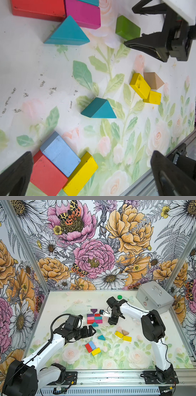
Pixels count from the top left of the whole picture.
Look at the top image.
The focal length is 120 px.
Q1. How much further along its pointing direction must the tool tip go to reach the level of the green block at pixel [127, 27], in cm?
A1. ~20.2 centimetres

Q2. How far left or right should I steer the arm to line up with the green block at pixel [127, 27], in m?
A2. right: 0.066 metres

